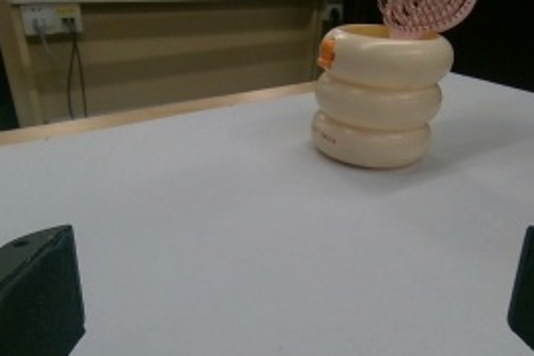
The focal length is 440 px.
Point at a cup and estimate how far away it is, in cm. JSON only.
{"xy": [380, 97], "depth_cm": 32.5}
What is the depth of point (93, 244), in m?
0.26
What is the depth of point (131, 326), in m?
0.20
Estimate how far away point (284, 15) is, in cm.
172.9
